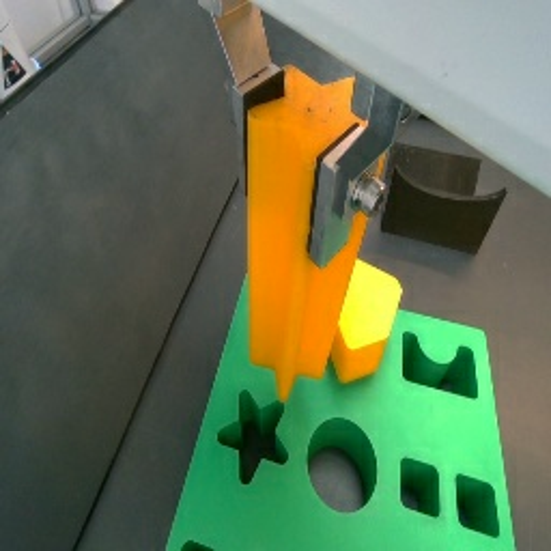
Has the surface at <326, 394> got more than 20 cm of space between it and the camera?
yes
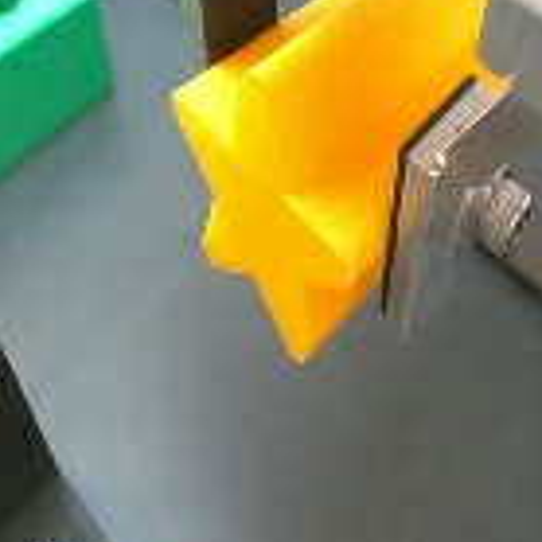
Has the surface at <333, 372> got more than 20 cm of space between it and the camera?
yes
